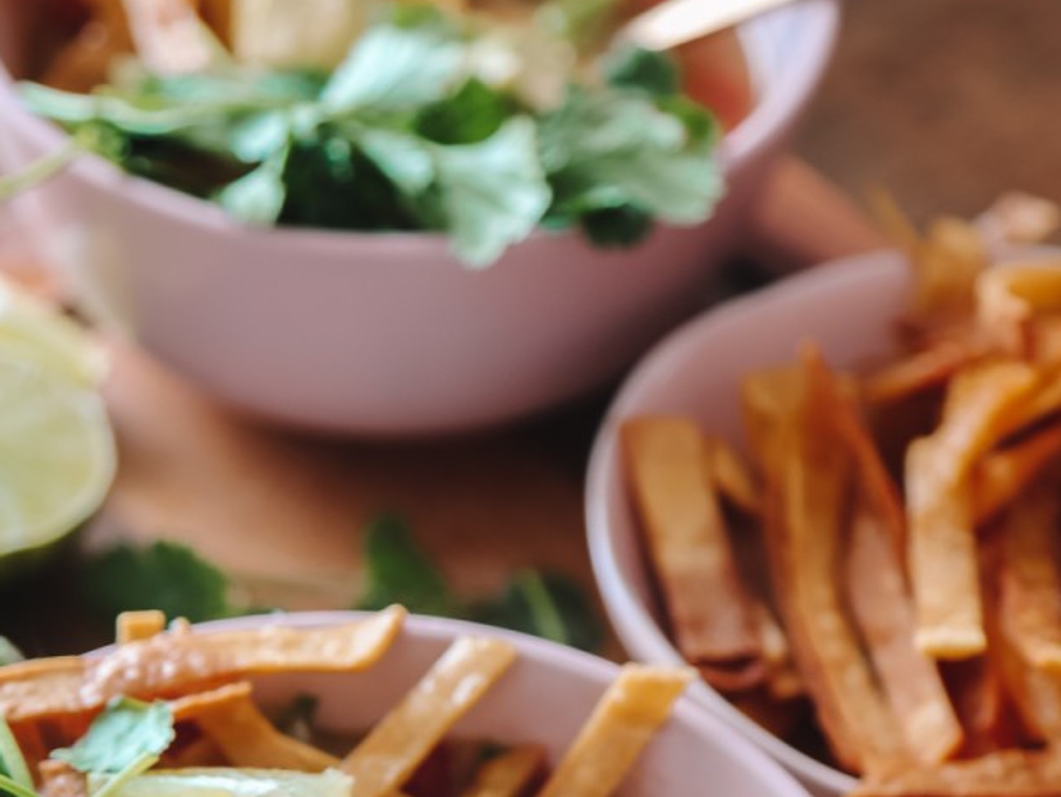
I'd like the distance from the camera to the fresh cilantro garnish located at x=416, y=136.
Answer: 58.6 cm.
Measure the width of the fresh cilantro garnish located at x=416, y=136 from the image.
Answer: 11.3 cm
